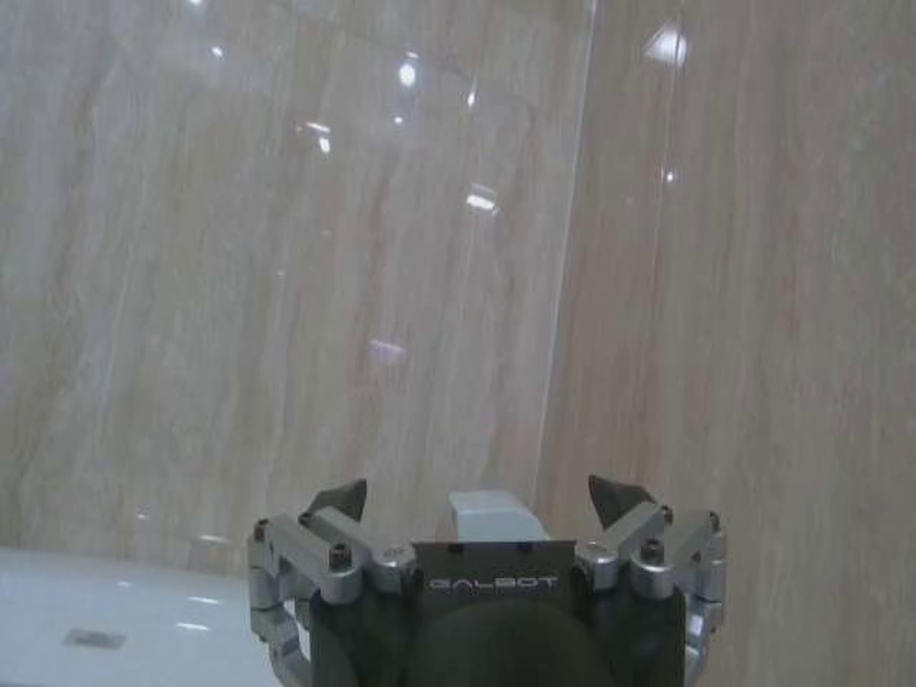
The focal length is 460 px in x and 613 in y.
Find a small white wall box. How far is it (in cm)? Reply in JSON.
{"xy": [494, 514], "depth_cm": 54.4}
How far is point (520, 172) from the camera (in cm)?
73.2
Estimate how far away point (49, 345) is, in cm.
57.0
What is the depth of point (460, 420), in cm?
67.1
